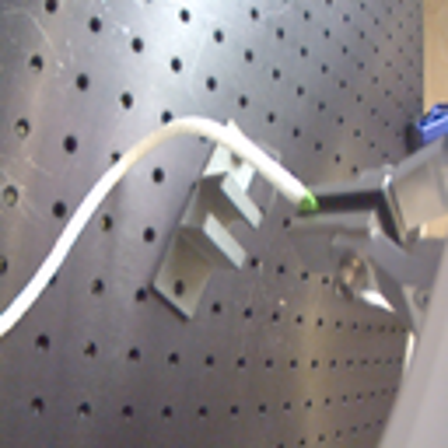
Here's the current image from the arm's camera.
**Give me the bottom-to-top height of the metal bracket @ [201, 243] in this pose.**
Roughly 29 millimeters

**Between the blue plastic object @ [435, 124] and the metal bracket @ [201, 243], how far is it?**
Roughly 297 millimeters

